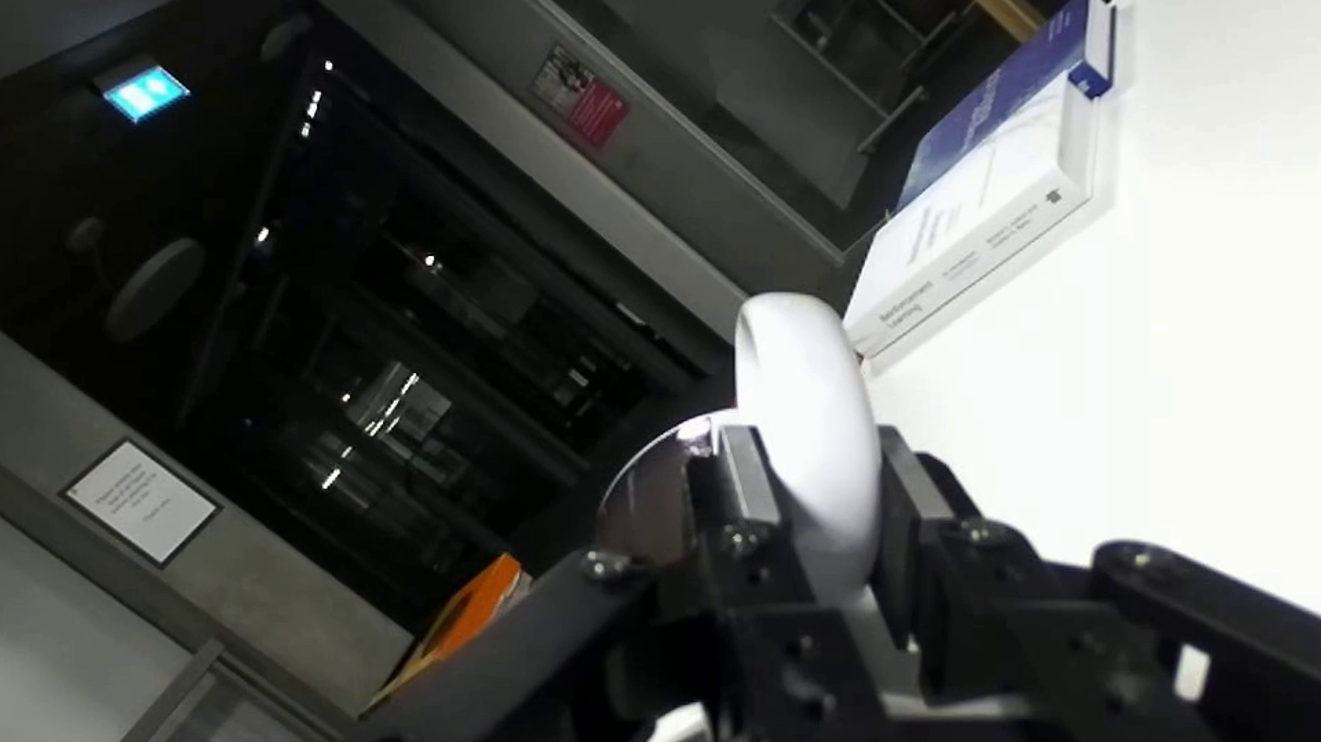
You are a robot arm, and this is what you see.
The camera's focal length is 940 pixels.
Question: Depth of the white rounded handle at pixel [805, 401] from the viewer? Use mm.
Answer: 156

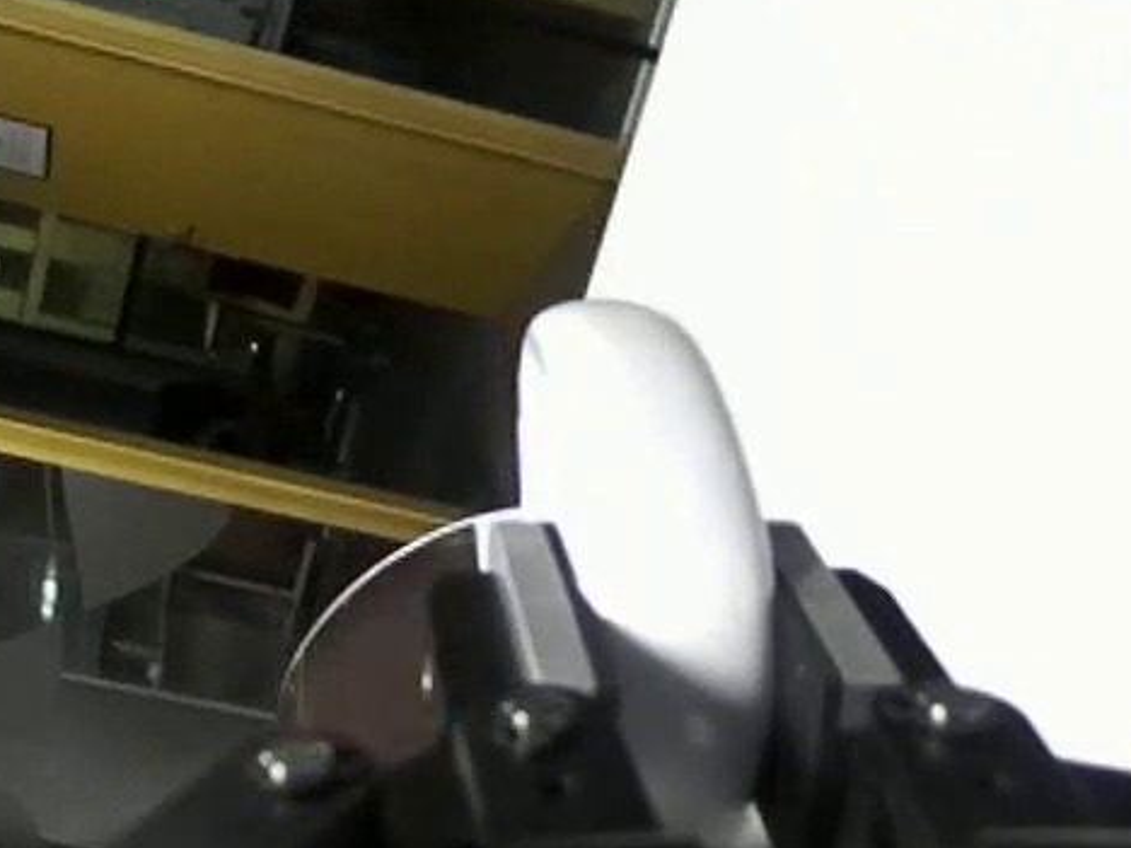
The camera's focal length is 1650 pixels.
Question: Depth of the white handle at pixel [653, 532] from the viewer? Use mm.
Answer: 155

